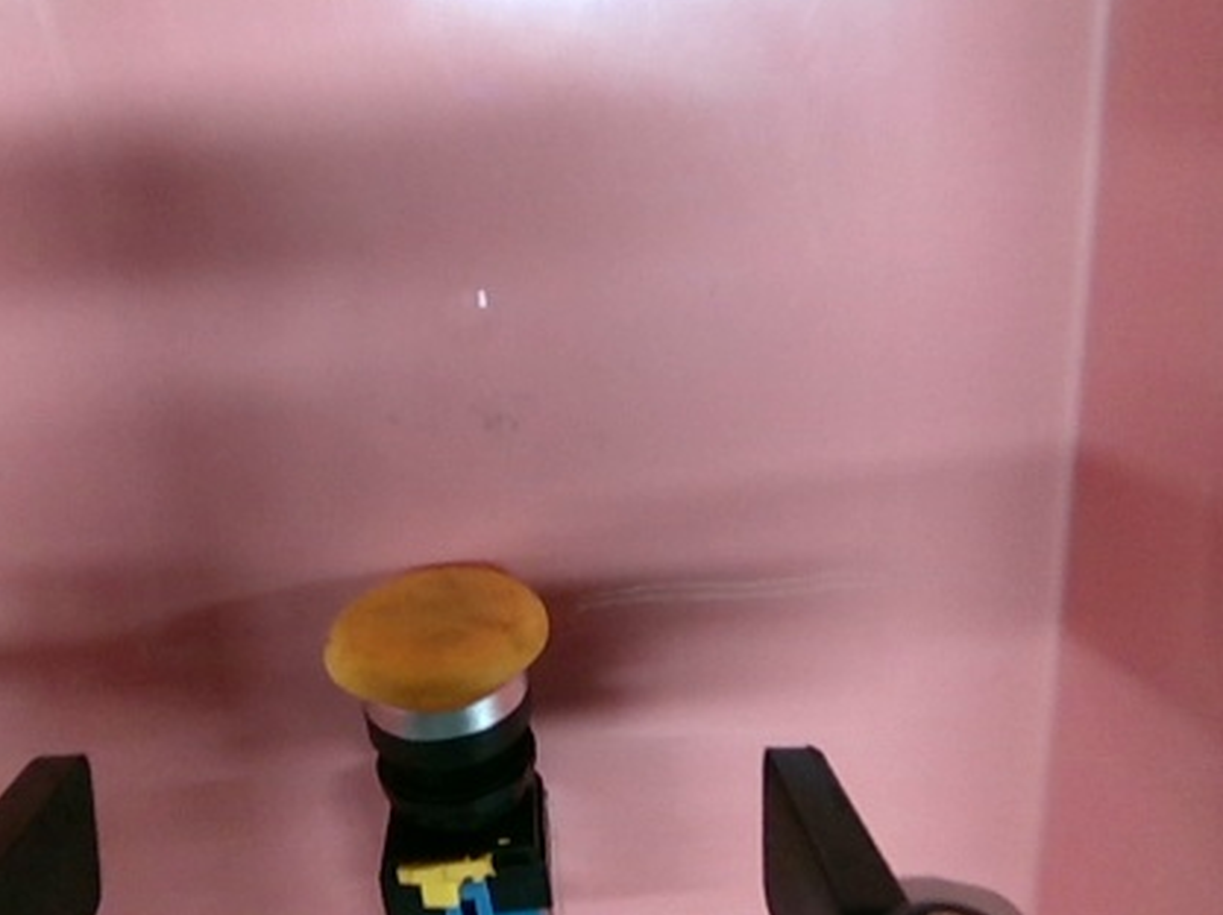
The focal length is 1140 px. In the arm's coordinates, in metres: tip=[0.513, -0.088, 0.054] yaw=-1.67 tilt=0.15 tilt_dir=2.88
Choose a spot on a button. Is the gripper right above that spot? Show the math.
Button: at (441, 781)
Going straight down, the gripper lands at: (443, 670)
Offset right in the image ~ 0.000 m
Offset up in the image ~ -0.018 m
Image right, in the arm's axes = (cos(yaw), sin(yaw)) = (cos(-1.67), sin(-1.67)) = (-0.099, -0.995)
Image up, in the arm's axes = (-sin(yaw), cos(yaw)) = (0.995, -0.099)
Move = offset right * image right + offset up * image up = 0.000 * (-0.099, -0.995) + (-0.018) * (0.995, -0.099) = (-0.018, 0.002) m
New position = tip + move = (0.513, -0.088) + (-0.018, 0.002) = (0.495, -0.086) m
Length of the move = sqrt((-0.018)**2 + 0.002**2) = 0.018 m
Lined up (within 0.02 m)? 0.018 < 0.02, so yes
